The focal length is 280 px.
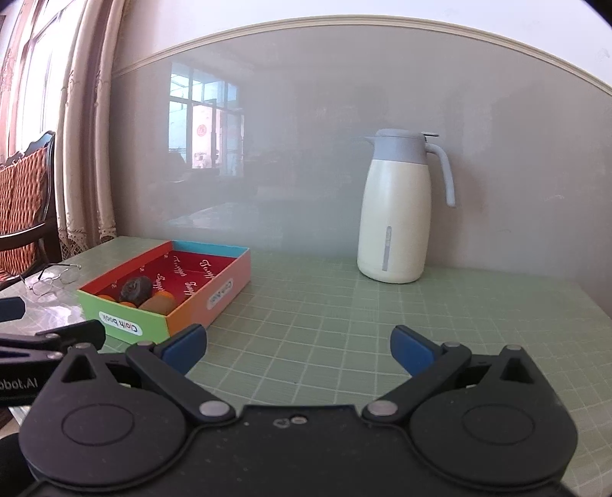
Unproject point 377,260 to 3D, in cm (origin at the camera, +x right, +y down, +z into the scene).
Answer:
(13.3, -0.1, 48.5)

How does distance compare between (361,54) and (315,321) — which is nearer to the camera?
(315,321)

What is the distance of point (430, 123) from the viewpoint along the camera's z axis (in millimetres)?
498

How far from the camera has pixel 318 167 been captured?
1.940 feet

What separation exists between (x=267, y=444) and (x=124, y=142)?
0.939 meters

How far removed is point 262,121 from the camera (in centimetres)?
59.0

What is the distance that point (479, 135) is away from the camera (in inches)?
18.62

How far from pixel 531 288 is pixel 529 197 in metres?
0.202

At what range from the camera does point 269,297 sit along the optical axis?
1.438ft

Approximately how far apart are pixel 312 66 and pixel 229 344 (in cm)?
57.2

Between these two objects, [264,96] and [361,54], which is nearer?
[361,54]

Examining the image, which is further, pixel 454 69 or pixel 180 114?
pixel 180 114

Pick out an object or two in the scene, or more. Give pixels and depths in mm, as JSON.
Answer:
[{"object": "white jug", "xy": [397, 221], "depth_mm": 453}]

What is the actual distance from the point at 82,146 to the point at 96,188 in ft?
0.480

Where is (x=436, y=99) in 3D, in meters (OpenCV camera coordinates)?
(0.281, -0.336, 0.476)

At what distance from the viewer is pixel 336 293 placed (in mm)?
454

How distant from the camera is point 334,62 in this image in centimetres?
50.6

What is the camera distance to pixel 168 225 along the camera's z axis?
74.2 cm
